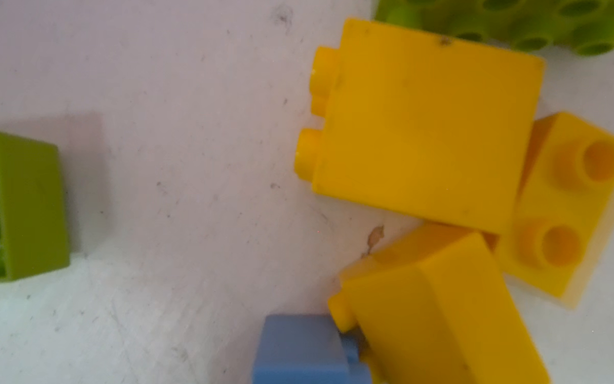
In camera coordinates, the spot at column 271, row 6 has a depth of 9.9 centimetres.
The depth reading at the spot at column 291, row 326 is 8.7 centimetres.
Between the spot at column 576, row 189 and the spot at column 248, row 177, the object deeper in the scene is the spot at column 248, row 177.
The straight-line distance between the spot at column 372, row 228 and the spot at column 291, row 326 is 3.3 centimetres.
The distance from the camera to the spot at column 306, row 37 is 9.8 centimetres.
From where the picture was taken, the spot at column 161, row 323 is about 9.7 centimetres away.
